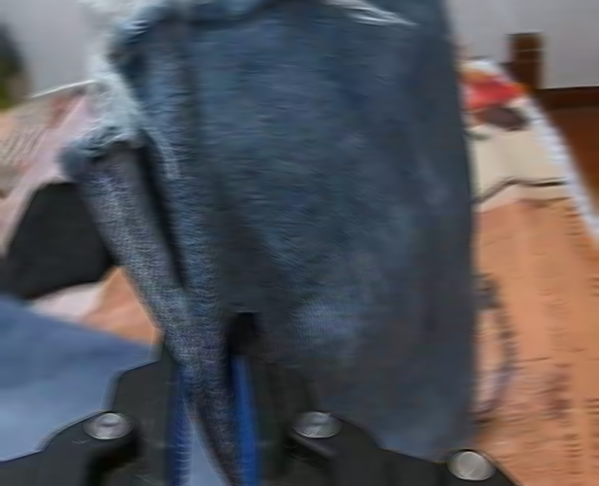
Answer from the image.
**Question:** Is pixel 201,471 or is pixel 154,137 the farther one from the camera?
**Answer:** Pixel 201,471 is the farther one.

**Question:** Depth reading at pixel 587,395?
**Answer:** 27.4 cm or so.

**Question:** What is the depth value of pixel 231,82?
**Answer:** Roughly 11.0 cm.

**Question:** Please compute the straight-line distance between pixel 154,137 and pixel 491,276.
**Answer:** Straight line: 32.2 cm.

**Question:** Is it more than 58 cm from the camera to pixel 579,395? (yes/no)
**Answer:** no

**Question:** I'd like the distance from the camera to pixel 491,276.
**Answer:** Looks like 36.1 cm.

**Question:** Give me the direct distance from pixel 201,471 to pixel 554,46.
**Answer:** They're about 166.8 cm apart.

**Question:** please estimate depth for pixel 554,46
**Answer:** 141.6 cm, roughly.

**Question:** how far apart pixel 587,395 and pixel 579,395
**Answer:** It's about 0.6 cm.

